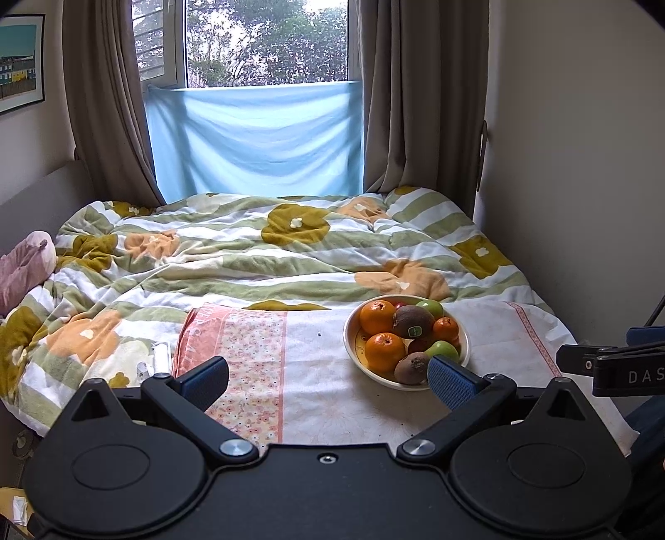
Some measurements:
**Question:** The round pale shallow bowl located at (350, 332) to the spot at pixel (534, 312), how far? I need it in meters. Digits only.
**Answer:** 0.387

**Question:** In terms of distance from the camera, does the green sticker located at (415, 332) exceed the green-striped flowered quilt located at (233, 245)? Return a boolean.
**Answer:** false

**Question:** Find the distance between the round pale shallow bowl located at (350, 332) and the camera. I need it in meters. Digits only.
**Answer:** 0.480

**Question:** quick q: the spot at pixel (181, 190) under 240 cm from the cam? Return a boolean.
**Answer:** true

